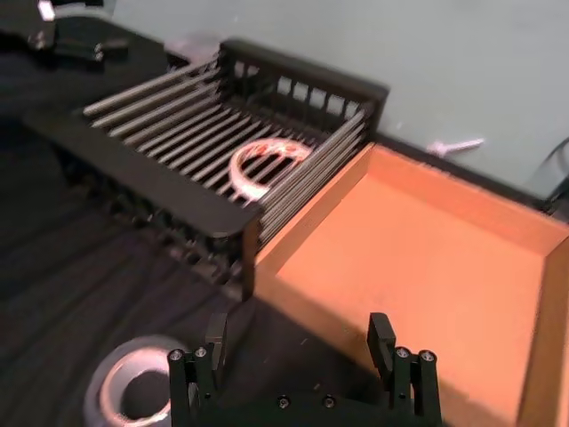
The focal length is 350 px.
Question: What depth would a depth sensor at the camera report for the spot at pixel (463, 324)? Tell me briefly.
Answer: 0.266 m from the camera.

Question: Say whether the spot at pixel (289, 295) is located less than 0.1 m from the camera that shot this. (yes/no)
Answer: No.

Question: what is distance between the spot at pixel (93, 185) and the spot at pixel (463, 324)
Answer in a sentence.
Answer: The distance is about 0.339 m.

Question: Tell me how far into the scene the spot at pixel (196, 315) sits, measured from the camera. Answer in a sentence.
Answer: The depth is 0.256 m.

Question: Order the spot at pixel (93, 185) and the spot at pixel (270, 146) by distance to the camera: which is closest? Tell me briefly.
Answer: Looks like the spot at pixel (93, 185).

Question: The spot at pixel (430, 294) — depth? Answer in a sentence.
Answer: I'd estimate 0.284 m.

